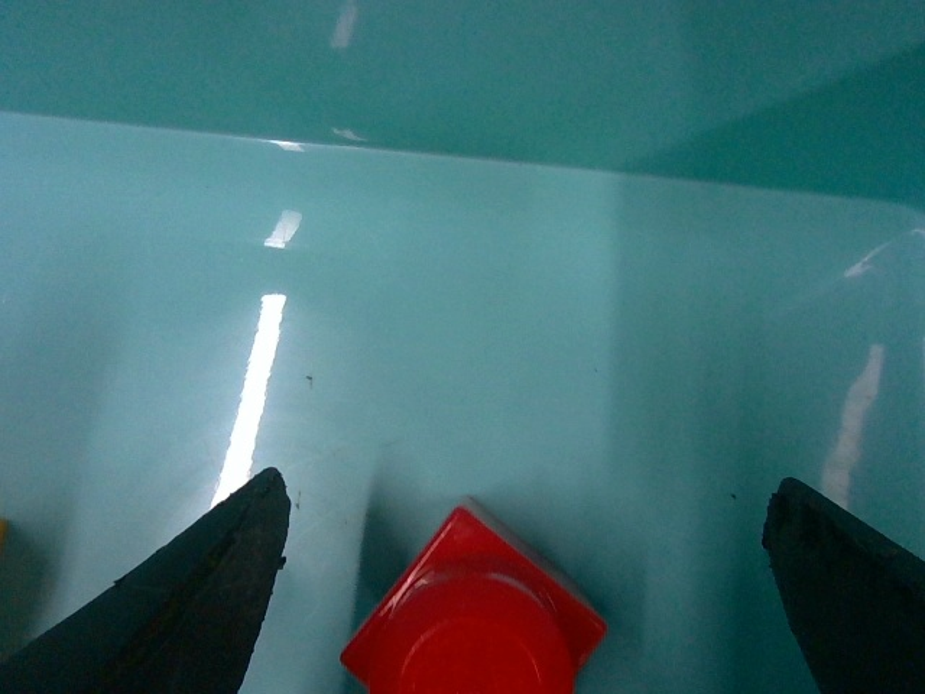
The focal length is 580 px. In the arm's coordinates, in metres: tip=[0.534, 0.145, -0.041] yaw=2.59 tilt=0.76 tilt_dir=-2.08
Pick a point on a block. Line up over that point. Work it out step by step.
Block: at (476, 626)
Spot straight below the gripper: (515, 494)
Offset right in the picture ≈ -0.006 m
Offset up in the picture ≈ -0.017 m
Picture right, in the arm's axes = (cos(yaw), sin(yaw)) = (cos(2.59), sin(2.59)) = (-0.852, 0.524)
Picture up, in the arm's axes = (-sin(yaw), cos(yaw)) = (-0.524, -0.852)
Move = offset right * picture right + offset up * picture up = -0.006 * (-0.852, 0.524) + (-0.017) * (-0.524, -0.852) = (0.014, 0.011) m
New position = tip + move = (0.534, 0.145) + (0.014, 0.011) = (0.548, 0.156) m
Length of the move = sqrt(0.014^2 + 0.011^2) = 0.018 m
Already lined up (within 0.02 m)? 0.018 < 0.02, so yes
